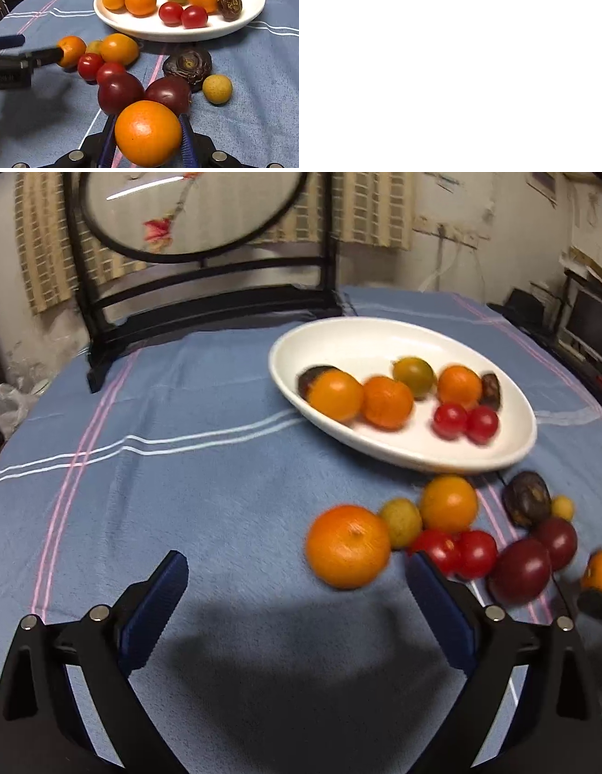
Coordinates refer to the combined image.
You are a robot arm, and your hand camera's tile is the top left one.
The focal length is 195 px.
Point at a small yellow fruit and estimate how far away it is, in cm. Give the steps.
Pixel: (217, 89)
Opposite edges: (217, 74), (217, 105)
Size in pixels = 105 - 74 = 31 px
True size ≈ 2.6 cm
Depth = focal length · true size / size in pixels = 195 · 2.6 / 31 = 16.4 cm
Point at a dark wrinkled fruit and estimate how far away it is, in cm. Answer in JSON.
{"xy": [188, 63], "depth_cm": 17.4}
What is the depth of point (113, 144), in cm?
9.9
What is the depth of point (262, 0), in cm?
21.3
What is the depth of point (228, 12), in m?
0.218
